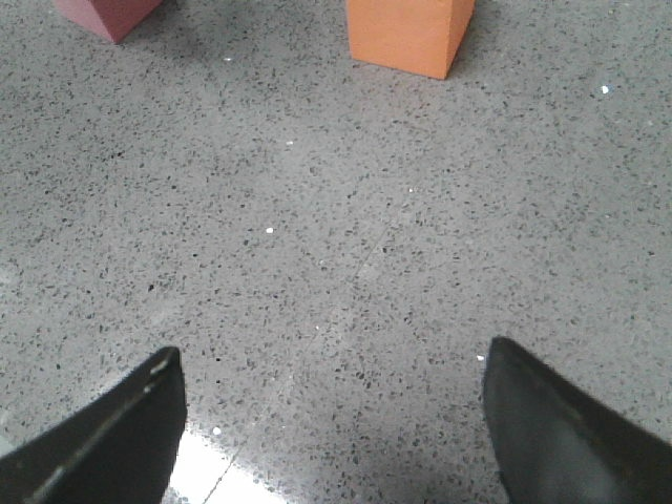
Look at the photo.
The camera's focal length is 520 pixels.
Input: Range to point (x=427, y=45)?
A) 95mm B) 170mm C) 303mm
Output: C) 303mm
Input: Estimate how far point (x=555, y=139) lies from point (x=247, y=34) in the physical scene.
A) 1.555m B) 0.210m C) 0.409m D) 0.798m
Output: B) 0.210m
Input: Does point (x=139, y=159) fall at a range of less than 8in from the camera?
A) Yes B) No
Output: B) No
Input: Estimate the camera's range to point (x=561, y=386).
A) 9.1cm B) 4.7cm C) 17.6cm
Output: A) 9.1cm
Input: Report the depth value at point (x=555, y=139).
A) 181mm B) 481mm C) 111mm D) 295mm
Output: D) 295mm
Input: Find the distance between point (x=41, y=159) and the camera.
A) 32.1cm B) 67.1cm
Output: A) 32.1cm
